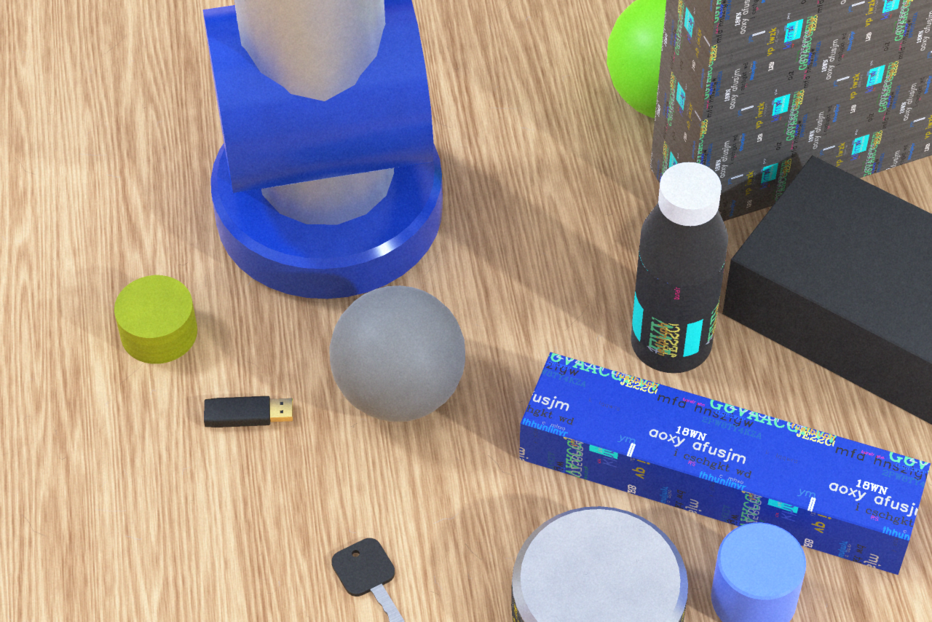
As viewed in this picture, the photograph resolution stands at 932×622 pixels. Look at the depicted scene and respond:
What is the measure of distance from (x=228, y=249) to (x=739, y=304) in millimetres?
283

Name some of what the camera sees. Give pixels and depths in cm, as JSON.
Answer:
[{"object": "cylinder", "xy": [758, 575], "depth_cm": 99.8}, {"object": "key", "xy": [367, 573], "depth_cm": 104.2}]

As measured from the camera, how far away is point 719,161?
1129mm

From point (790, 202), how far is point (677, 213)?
0.404 ft

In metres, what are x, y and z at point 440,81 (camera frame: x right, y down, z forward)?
(-0.015, -0.136, 1.241)

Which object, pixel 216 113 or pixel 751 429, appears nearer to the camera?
pixel 751 429

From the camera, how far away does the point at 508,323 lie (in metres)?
1.136

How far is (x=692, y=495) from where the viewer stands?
3.449ft

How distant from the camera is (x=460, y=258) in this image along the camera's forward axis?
1.162 m

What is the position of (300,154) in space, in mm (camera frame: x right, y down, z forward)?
(-85, -80, 1065)

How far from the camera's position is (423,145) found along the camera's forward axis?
3.533 ft

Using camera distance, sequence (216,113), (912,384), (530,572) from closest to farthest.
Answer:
(530,572), (912,384), (216,113)

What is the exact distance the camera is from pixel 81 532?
3.479 ft

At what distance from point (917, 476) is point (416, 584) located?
10.04 inches

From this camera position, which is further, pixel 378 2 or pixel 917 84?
pixel 917 84

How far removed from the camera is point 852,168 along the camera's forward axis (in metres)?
1.183

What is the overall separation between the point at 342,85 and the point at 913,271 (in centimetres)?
31.4

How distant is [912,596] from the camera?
1035 mm
